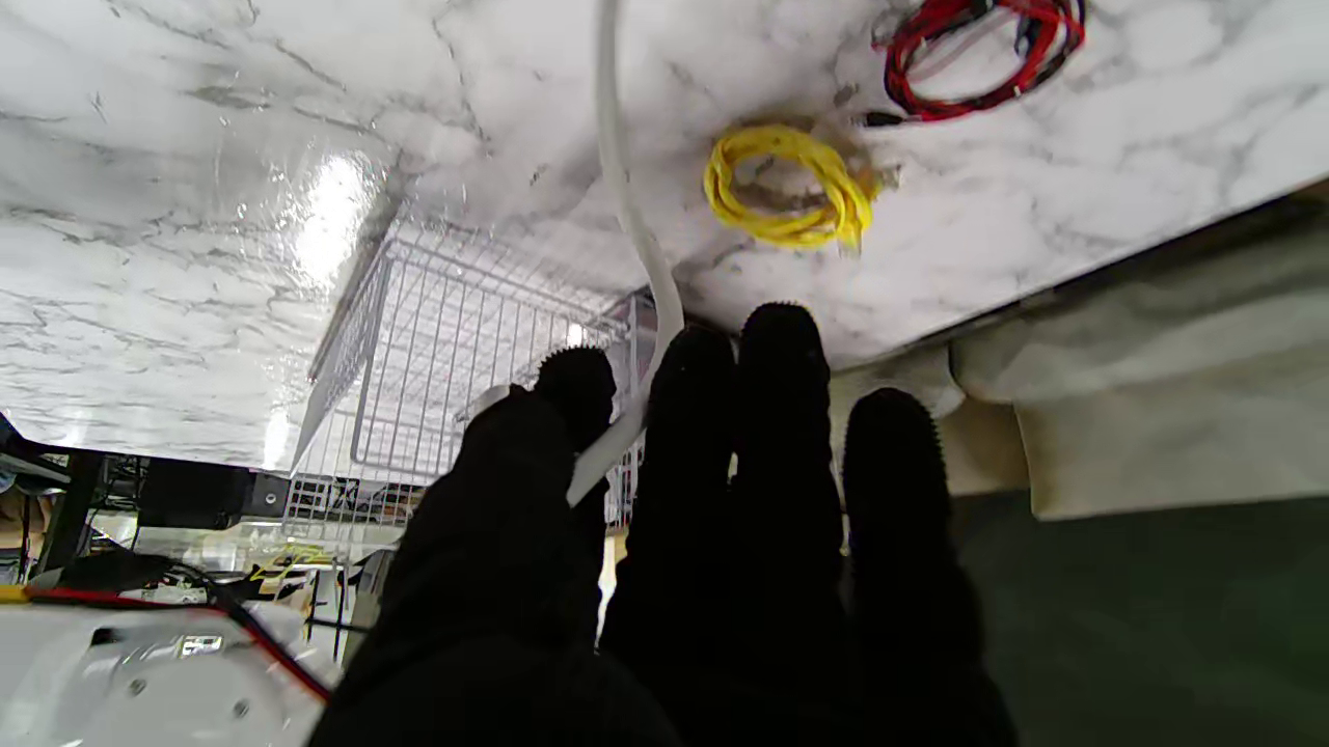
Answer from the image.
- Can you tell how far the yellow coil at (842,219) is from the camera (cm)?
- It's roughly 31.4 centimeters from the lens.
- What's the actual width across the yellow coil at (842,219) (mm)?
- I'd say 94 millimeters.
